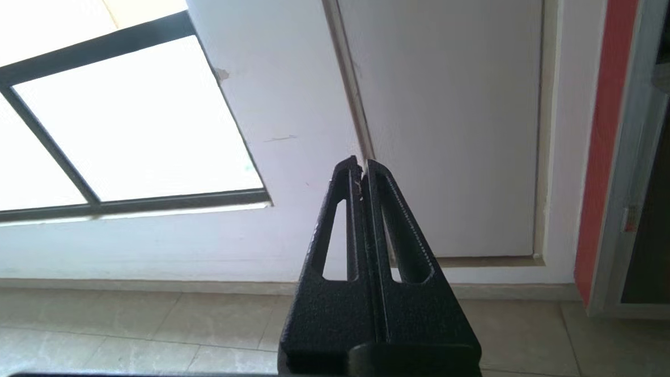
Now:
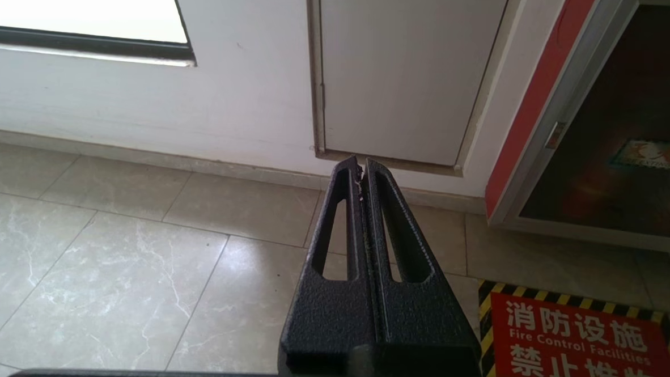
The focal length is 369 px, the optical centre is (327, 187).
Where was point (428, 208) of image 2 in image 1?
[517, 301]
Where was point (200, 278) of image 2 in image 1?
out of view
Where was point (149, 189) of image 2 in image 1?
[243, 317]
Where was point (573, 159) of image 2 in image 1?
[661, 237]
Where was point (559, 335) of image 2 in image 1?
out of view
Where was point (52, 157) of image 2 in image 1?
[160, 298]
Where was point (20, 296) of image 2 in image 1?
out of view
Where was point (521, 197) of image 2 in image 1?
[615, 282]
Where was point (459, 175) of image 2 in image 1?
[541, 264]
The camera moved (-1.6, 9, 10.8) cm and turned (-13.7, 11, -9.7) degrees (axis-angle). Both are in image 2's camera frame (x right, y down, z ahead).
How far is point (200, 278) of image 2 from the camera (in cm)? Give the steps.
Same point in image 1: out of view, so can't triangulate
Estimated depth ≈ 128.9 cm
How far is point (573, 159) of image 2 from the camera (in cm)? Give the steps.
Same point in image 1: (661, 237)
Lens distortion: too large to triangulate
Estimated depth ≈ 99.5 cm
